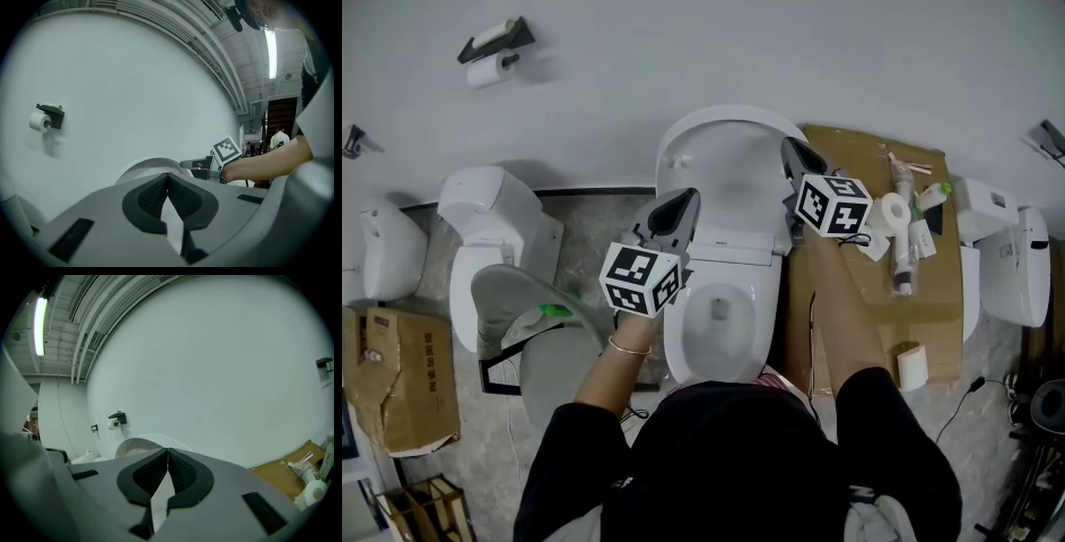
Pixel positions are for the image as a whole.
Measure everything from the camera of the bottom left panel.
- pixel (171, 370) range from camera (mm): 402
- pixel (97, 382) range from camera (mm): 1036
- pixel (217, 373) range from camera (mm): 297
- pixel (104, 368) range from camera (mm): 878
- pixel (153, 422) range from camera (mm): 480
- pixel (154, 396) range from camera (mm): 466
